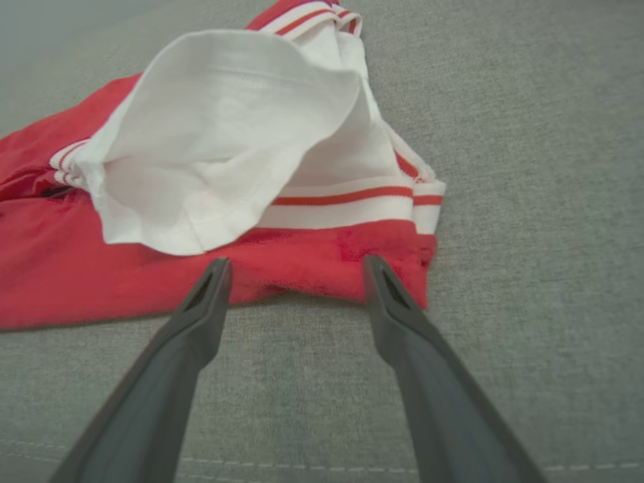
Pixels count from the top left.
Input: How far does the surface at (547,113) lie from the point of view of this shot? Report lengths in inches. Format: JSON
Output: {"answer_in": 5.6}
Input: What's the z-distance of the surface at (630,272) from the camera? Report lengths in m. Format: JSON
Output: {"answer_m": 0.110}
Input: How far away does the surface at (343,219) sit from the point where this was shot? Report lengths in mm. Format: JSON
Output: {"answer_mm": 123}
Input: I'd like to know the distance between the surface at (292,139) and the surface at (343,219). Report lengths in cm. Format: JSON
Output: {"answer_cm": 3.4}
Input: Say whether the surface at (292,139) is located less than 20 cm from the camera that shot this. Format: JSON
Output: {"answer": true}
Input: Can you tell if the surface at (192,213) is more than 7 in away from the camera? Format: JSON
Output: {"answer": false}
